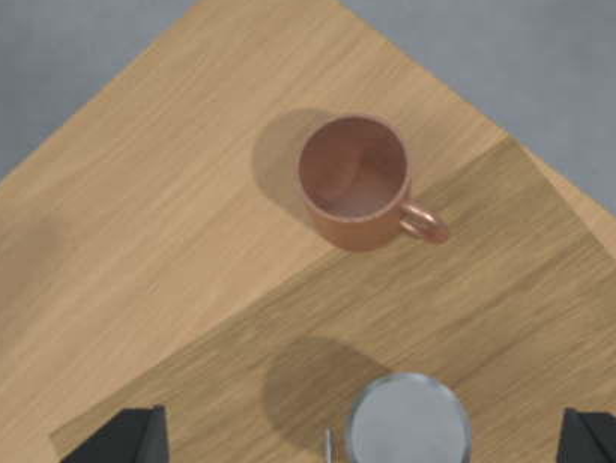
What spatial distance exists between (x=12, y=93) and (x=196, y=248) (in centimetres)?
102.6

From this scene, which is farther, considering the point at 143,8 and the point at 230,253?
the point at 143,8

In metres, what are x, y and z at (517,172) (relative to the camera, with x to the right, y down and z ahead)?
(0.159, -0.045, 0.500)

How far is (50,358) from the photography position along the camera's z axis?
0.512 m

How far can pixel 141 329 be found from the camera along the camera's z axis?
508 mm

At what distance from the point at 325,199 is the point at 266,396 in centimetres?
15.4

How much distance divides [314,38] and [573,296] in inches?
11.49

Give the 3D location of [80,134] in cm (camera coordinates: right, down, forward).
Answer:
(-19.6, -8.3, 56.4)

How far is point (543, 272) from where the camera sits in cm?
47.6

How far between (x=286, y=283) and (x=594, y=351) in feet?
0.730

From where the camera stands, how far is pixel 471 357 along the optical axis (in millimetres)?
467

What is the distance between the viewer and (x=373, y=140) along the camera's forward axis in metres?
0.477

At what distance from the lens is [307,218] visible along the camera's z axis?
514 millimetres

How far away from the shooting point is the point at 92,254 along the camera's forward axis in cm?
53.1

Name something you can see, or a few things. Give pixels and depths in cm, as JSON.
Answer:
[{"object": "can", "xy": [407, 438], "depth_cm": 34.3}, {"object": "mug", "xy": [361, 184], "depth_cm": 51.0}]

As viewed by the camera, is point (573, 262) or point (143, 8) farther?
point (143, 8)

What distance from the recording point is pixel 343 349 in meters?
0.481
